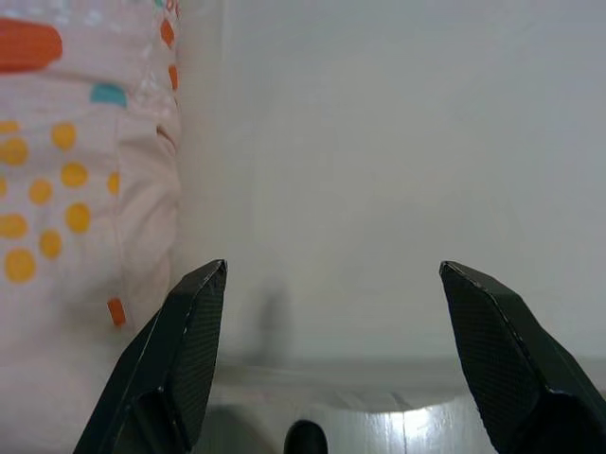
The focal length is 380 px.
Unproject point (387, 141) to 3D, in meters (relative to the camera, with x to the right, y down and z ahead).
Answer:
(0.071, -0.067, 0.322)

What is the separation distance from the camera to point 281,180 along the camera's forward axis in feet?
1.025

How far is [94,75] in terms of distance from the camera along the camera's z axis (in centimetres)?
25.7

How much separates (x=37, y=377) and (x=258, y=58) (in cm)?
30.9

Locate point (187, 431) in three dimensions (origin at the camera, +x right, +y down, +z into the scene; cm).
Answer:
(-2.3, 4.1, 7.5)

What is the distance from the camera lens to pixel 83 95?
0.804 feet

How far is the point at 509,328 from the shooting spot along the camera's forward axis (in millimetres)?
77

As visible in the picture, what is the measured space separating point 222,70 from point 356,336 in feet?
0.882

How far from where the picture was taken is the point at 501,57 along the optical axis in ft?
1.177

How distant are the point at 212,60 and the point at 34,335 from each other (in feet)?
0.920

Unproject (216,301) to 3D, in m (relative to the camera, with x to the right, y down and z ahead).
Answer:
(-0.023, 0.021, 0.101)

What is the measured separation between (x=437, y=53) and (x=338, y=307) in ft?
0.850

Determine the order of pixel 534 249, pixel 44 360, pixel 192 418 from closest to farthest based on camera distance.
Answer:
pixel 192 418
pixel 44 360
pixel 534 249

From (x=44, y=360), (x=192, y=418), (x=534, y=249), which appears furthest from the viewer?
(x=534, y=249)

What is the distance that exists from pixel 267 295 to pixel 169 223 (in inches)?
3.44

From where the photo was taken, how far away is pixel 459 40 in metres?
0.369

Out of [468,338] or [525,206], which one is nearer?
[468,338]

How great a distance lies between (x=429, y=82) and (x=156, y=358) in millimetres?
346

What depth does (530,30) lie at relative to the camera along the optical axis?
373 millimetres

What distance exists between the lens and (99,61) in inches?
10.35

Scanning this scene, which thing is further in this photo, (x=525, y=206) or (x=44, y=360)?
(x=525, y=206)

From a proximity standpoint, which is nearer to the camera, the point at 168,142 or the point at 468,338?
the point at 468,338

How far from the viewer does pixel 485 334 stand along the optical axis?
86 mm
